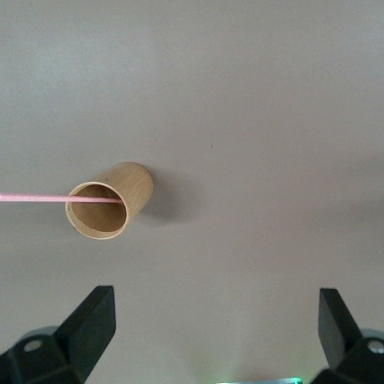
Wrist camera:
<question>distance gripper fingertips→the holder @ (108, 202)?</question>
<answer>~0.404 m</answer>
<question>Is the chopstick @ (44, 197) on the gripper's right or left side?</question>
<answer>Left</answer>
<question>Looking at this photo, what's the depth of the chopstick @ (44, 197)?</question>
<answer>~0.397 m</answer>
